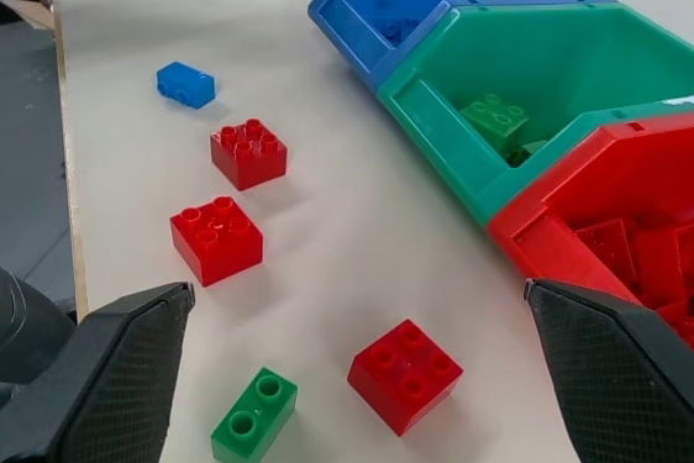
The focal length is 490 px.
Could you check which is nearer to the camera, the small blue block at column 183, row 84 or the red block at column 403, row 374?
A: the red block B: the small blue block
A: the red block
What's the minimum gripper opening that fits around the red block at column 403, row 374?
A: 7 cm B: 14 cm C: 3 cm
C: 3 cm
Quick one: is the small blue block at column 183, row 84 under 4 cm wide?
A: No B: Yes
B: Yes
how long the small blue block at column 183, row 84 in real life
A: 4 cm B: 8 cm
A: 4 cm
